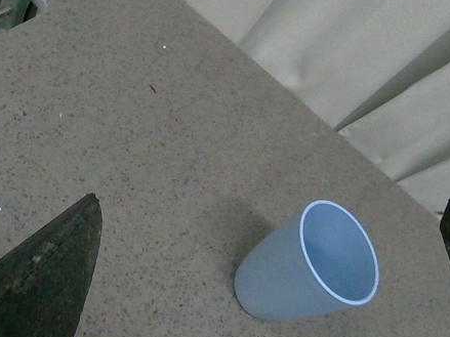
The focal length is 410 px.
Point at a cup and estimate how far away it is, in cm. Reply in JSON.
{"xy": [312, 268], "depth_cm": 27.4}
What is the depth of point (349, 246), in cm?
33.4
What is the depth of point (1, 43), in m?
0.359
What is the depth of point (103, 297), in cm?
28.8
